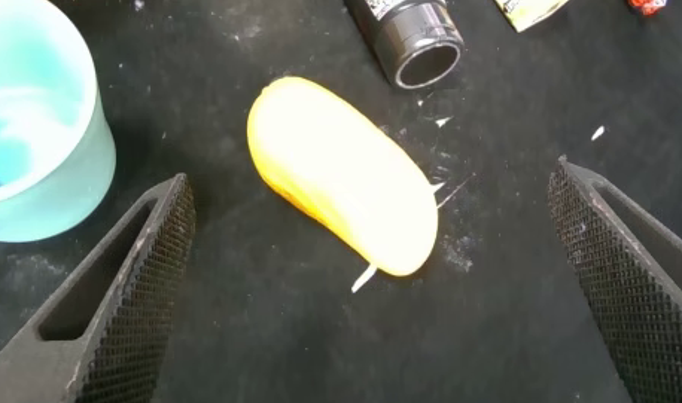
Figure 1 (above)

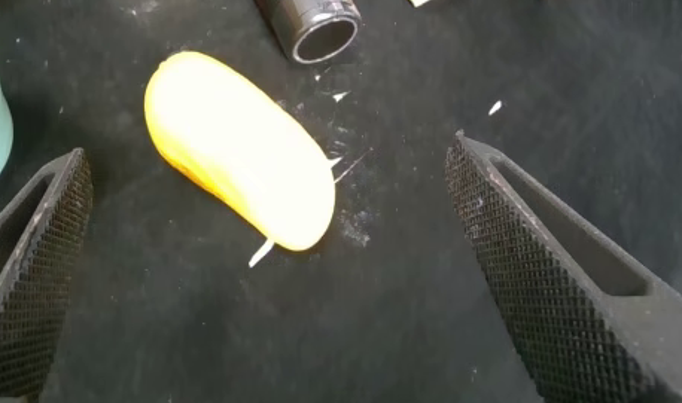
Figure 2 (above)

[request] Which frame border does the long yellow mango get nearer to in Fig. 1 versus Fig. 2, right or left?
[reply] right
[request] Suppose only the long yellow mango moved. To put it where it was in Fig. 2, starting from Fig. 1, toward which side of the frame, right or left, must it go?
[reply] left
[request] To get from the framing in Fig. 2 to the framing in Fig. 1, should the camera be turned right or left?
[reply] left
